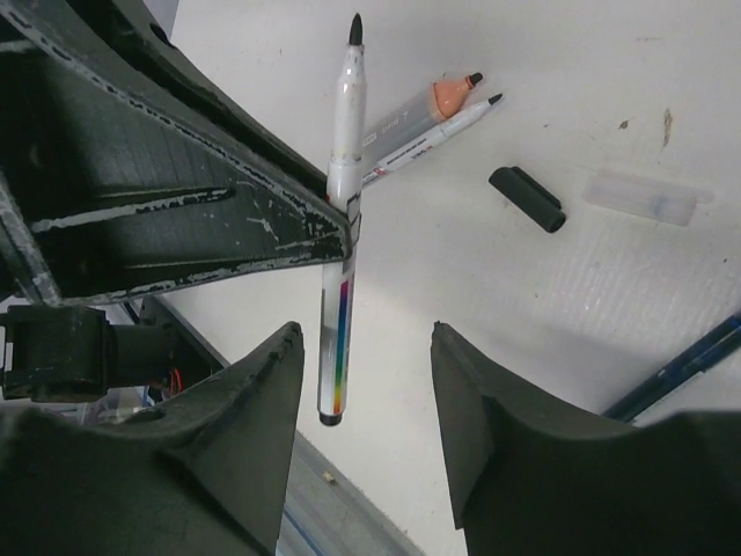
How far are the tips of the gripper jaws from the white pen seen at 345,173? (in centimeters) Format: JSON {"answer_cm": 5.4}
What's the straight-line gap from fingertip to the blue-ended pen seen at 721,341? (in centimeters) Format: JSON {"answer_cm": 12.3}
